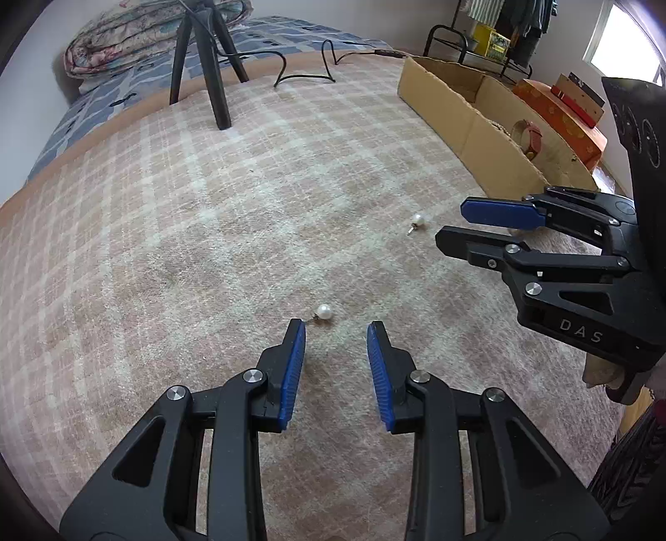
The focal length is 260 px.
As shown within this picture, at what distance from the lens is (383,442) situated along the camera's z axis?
0.363 feet

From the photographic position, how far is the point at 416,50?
4.880ft

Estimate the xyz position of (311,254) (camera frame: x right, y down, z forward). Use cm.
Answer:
(-1.4, -0.5, 16.0)

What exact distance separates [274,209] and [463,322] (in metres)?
0.150

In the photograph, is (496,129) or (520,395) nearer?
(520,395)

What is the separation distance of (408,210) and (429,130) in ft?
0.467

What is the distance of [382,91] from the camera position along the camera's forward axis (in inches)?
11.75

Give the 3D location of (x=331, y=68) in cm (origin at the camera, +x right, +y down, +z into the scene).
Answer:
(-0.5, -31.5, 33.0)

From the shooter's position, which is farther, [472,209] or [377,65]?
[377,65]

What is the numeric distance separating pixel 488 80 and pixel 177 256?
1.549 ft

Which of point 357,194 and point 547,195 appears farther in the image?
point 357,194

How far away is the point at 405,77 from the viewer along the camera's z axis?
0.256 m

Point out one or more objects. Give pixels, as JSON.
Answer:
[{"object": "orange box", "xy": [558, 112]}, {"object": "clothes rack", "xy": [464, 48]}]

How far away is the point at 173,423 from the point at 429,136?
0.306m

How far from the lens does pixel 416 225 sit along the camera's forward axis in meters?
0.179

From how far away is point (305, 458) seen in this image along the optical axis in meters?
0.103

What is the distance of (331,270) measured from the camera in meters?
0.156

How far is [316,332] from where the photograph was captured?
137 millimetres
